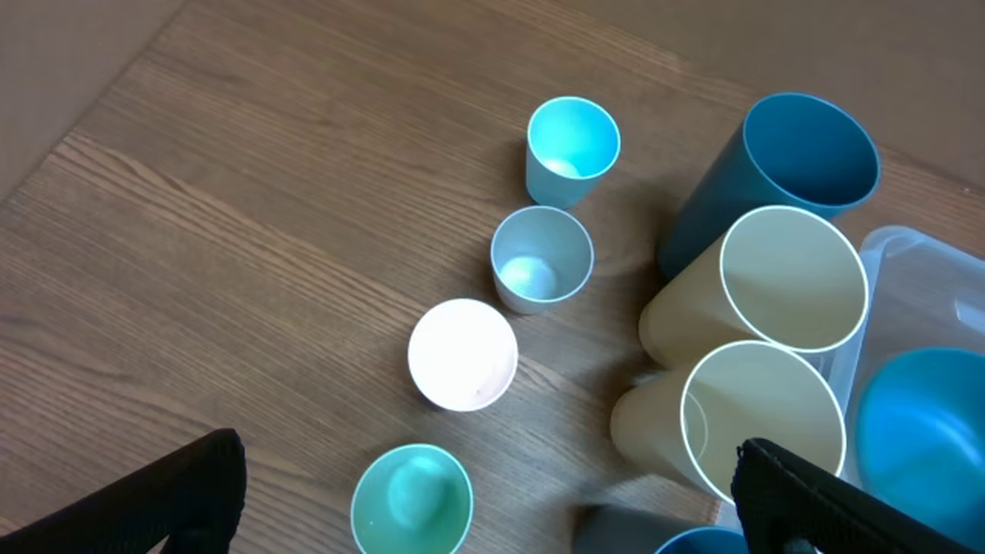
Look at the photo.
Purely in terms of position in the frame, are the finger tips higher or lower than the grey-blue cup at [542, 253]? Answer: lower
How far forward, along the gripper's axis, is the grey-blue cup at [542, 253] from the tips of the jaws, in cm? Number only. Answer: 33.3
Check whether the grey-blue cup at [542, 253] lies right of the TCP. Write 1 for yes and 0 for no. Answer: 1
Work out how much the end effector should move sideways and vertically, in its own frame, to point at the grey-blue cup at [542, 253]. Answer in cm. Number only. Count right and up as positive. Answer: 4.1, -10.1
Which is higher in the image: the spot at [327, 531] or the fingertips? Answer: the fingertips
